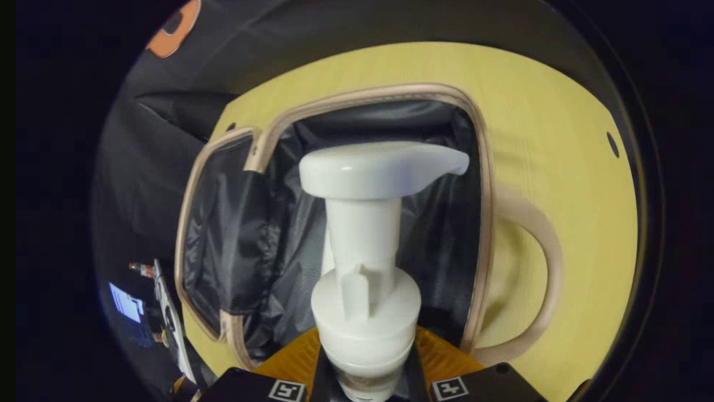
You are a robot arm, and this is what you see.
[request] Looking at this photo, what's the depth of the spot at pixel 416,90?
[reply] Maybe 0.180 meters.
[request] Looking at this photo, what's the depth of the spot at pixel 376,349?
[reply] Maybe 0.070 meters.
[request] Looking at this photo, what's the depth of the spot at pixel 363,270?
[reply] Maybe 0.071 meters.
